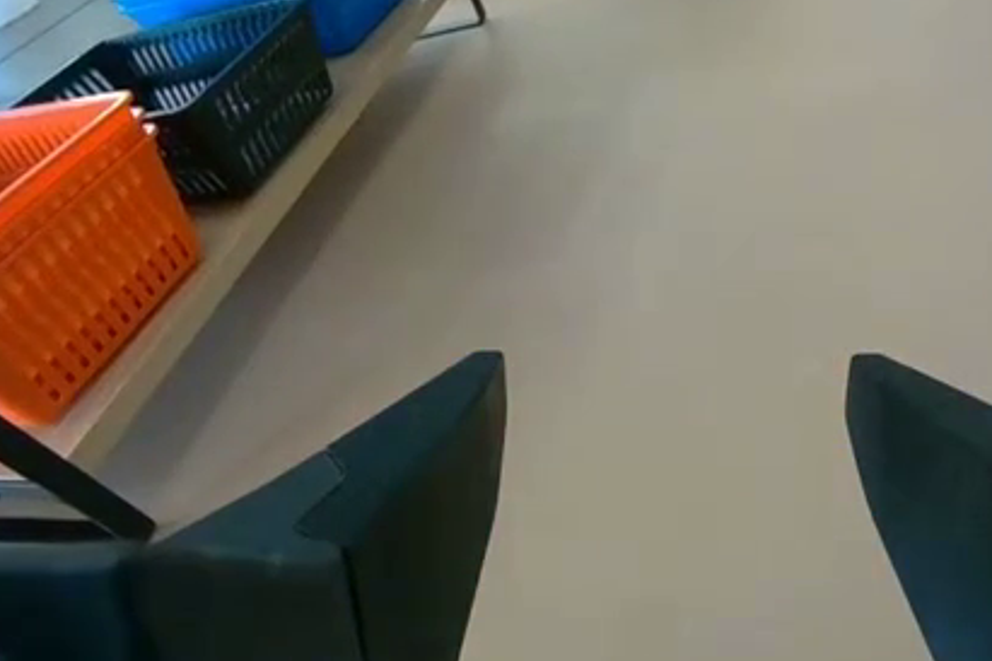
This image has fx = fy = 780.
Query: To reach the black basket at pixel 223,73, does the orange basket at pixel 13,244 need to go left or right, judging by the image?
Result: Right
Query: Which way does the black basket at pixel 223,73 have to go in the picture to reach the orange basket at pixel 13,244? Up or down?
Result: Down
